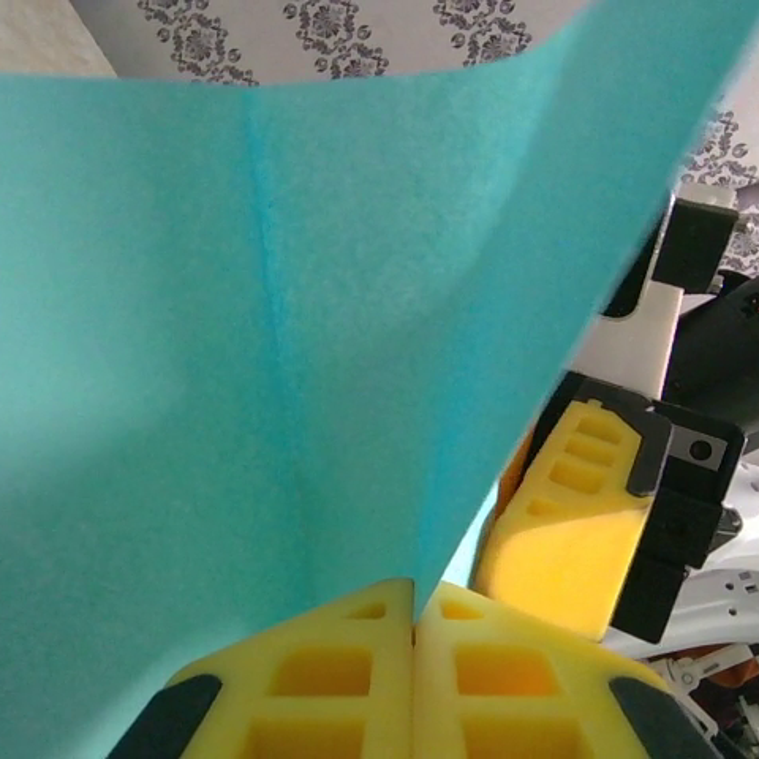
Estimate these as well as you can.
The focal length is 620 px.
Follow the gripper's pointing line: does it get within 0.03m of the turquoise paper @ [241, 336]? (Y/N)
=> N
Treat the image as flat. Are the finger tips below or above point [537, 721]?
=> above
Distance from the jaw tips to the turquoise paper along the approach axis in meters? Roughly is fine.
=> ~0.09m
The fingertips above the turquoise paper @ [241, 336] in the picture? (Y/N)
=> N
